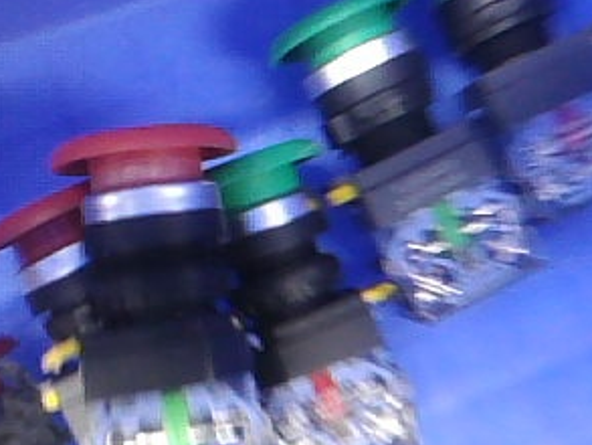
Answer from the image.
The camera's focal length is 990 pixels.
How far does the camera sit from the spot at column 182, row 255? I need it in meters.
Looks like 0.203 m.
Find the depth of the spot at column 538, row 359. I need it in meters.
I'd estimate 0.255 m.
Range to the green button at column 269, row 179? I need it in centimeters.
Somewhere near 22.5 cm.
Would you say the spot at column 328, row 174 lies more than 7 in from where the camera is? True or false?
true
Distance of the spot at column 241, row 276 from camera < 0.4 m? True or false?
true
